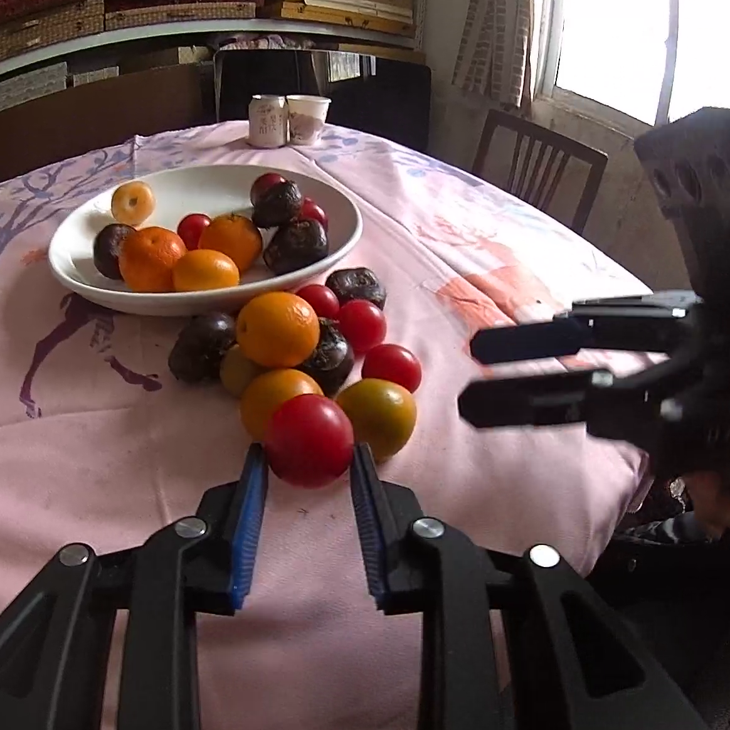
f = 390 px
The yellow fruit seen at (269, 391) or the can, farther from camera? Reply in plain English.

Depth comparison of the yellow fruit seen at (269, 391) and the can: the farther is the can.

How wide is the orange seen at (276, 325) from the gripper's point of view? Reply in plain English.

Measured across, the orange seen at (276, 325) comes to 3.7 centimetres.

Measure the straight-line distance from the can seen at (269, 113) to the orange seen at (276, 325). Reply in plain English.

The segment joining the can seen at (269, 113) and the orange seen at (276, 325) has a length of 52.7 centimetres.

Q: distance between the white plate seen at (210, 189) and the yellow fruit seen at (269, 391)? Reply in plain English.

The 3D distance between the white plate seen at (210, 189) and the yellow fruit seen at (269, 391) comes to 30.2 centimetres.

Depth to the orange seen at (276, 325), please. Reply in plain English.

The scene depth at the orange seen at (276, 325) is 16.6 centimetres.

